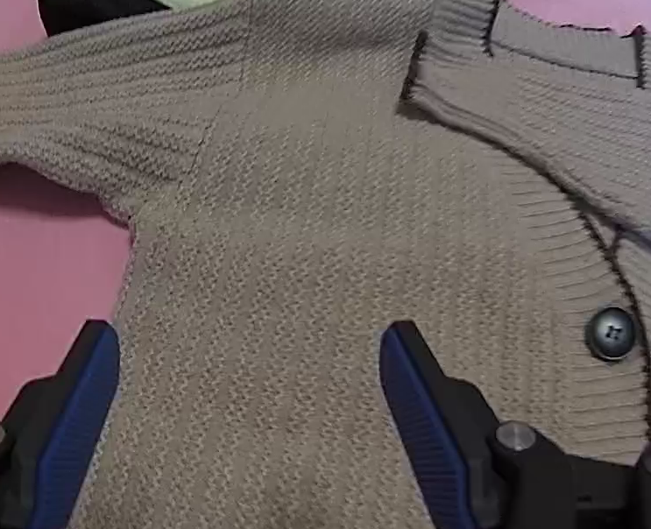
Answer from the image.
Between point 522,31 and the beige knit cardigan at pixel 336,218, which is at greater depth? Tell me briefly.
Answer: My answer is point 522,31.
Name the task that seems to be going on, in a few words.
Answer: Handling clothing, possibly folding it.
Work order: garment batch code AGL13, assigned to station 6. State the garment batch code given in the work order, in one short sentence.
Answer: The garment batch code is AGL13.
Taking depth into account, what's the distance between the dark button at pixel 609,332 and the beige knit cardigan at pixel 336,218, in mm? Roughly is fine. Tell me briefly.
Answer: My estimate is 159 millimetres.
how far is it point 604,243 to point 461,496
Report lengths in mm. Roughly is fine. Tell me briefly.
Answer: Looks like 252 millimetres.
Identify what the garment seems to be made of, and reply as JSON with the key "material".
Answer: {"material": "knitted yarn"}
I want to know how far point 34,15 is from the camera. Report lengths in mm. Roughly is fine. Tell me briefly.
Answer: That's 389 millimetres.
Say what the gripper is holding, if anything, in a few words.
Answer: Nothing; its jaws are open.
